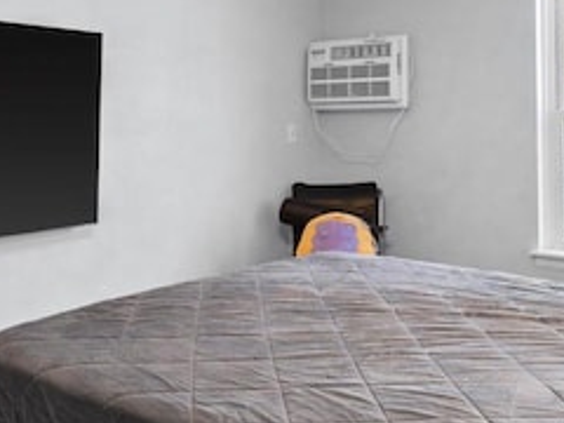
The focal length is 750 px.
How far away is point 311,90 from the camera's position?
4794mm

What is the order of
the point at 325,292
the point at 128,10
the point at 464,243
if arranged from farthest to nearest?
the point at 464,243 > the point at 128,10 > the point at 325,292

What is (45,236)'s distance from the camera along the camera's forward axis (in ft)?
11.3

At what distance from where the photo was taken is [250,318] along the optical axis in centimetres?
212

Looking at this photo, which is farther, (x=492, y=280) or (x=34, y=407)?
(x=492, y=280)

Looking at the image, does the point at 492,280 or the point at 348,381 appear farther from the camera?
the point at 492,280

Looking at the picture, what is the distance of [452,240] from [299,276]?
2.05m

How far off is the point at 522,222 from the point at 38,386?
123 inches

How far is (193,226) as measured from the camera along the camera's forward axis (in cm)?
417

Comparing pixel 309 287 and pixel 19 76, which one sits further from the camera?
pixel 19 76

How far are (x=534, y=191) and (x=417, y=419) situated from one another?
9.68 ft

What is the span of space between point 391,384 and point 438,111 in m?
3.00

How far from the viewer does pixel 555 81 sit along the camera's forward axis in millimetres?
4129

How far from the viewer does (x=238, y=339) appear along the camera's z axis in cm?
194

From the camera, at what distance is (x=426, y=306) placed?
2.23 m

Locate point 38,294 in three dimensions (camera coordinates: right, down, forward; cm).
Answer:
(-112, 37, 344)

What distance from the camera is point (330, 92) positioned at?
15.5 feet

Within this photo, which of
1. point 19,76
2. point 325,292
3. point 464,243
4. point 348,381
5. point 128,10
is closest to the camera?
point 348,381

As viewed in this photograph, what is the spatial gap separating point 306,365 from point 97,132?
2053mm

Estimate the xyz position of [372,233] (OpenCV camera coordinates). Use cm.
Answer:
(51, 11, 438)

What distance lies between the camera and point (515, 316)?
214 centimetres

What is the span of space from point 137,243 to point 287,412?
248cm

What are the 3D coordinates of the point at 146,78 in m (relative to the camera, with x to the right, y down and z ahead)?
(-0.71, -0.69, 3.79)
